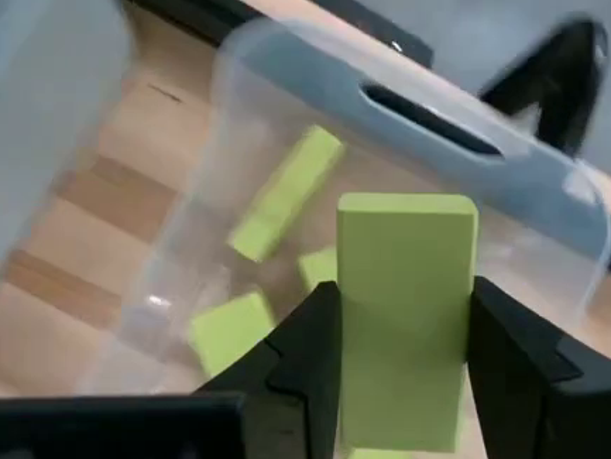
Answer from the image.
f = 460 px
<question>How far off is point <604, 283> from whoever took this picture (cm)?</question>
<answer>About 22.6 cm.</answer>
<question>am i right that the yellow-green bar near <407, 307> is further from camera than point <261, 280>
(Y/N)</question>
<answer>N.</answer>
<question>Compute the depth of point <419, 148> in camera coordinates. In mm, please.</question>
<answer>About 200 mm.</answer>
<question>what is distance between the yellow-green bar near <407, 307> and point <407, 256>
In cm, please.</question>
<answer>About 1.2 cm.</answer>
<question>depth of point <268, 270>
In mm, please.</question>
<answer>About 223 mm.</answer>
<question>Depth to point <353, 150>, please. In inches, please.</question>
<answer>About 8.8 in.</answer>
